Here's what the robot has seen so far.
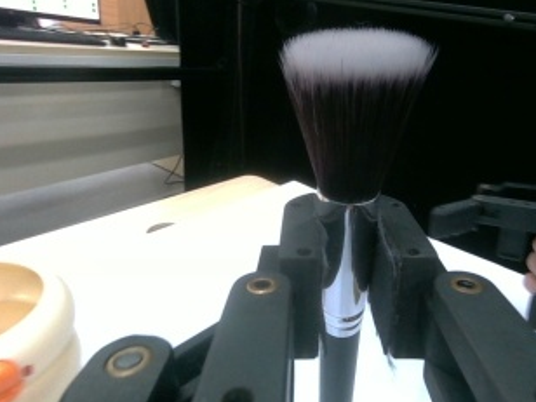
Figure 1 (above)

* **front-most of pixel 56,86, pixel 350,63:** pixel 350,63
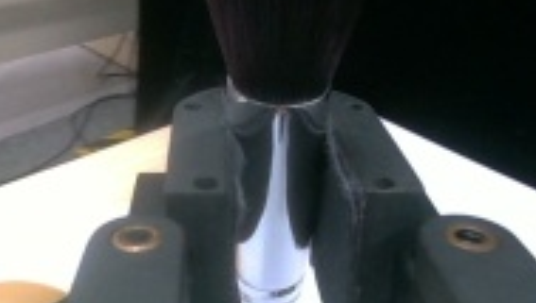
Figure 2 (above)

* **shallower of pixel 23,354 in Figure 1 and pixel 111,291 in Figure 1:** pixel 23,354 in Figure 1
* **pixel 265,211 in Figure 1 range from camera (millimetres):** 554
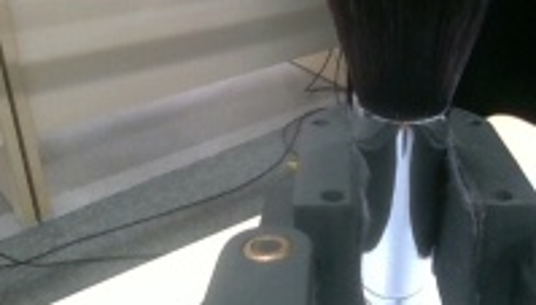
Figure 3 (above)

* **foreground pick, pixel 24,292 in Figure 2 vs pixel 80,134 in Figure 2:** pixel 24,292 in Figure 2
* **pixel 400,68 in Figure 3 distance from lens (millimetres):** 78
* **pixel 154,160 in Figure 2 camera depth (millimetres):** 555
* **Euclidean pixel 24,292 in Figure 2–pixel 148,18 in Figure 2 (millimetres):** 1256
